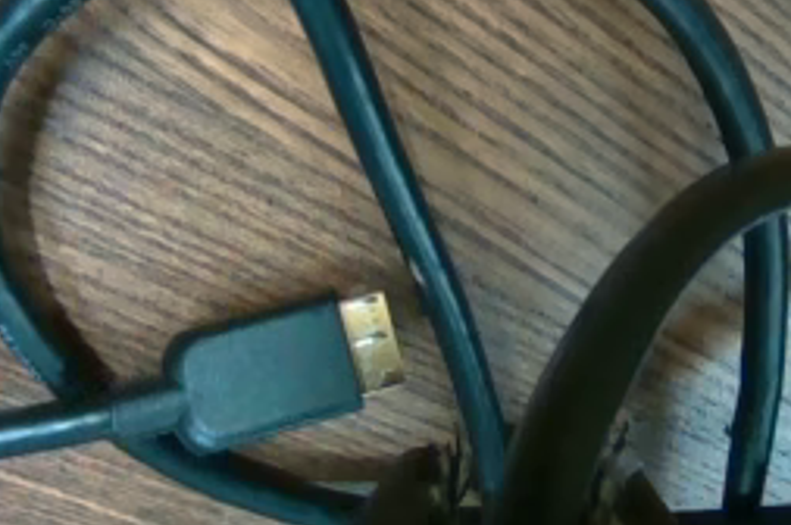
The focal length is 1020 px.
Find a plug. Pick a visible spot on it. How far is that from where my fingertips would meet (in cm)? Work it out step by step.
Where the fingertips would meet: at (522, 505), depth ~ 9.5 cm
Plug: at (273, 373), depth ~ 12.3 cm
Ahead = object depth - fingertip depth = 12.3 - 9.5 = 2.8 cm
Right of the fingertips ~ -3.0 cm
Down from the fingertips ~ -0.6 cm
Total distance = sqrt(ahead**2 + right**2 + down**2) = sqrt(2.8**2 + (-3.0)**2 + (-0.6)**2) = 4.1 cm
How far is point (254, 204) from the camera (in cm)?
12.5
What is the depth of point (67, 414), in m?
0.121
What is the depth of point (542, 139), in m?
0.132
